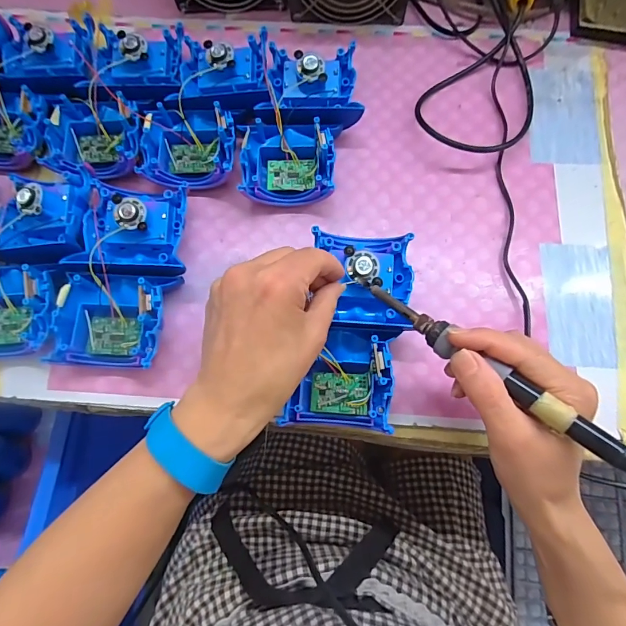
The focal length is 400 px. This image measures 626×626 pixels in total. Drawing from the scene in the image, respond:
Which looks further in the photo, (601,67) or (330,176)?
(601,67)

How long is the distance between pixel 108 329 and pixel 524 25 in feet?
1.688

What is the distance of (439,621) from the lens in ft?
1.168

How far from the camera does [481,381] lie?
0.226m

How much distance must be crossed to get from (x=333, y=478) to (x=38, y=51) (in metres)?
0.543

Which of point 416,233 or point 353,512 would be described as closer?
point 416,233

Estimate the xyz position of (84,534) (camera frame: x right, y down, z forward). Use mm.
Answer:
(-129, 125, 224)

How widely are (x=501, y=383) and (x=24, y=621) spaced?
284 millimetres

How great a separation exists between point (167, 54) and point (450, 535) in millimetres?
602

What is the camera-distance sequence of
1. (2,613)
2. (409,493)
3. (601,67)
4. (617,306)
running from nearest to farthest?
(2,613), (617,306), (601,67), (409,493)

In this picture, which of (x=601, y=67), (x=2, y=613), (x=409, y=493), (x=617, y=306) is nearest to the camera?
(x=2, y=613)

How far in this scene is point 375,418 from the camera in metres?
0.292

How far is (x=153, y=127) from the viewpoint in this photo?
1.178 ft

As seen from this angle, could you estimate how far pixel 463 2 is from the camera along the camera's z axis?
0.418 meters

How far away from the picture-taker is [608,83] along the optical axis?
0.392 metres

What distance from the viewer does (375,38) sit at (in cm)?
41.8

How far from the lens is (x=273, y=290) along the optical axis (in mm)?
211

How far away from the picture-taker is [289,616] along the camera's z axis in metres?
0.309

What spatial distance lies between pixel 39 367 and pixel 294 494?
1.011 feet

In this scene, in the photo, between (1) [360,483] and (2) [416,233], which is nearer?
(2) [416,233]

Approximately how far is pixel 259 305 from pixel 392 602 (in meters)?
0.320

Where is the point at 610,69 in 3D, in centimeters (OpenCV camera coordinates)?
(30.3, -24.8, 40.2)

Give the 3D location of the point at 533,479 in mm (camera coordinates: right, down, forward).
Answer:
(124, 94, 223)
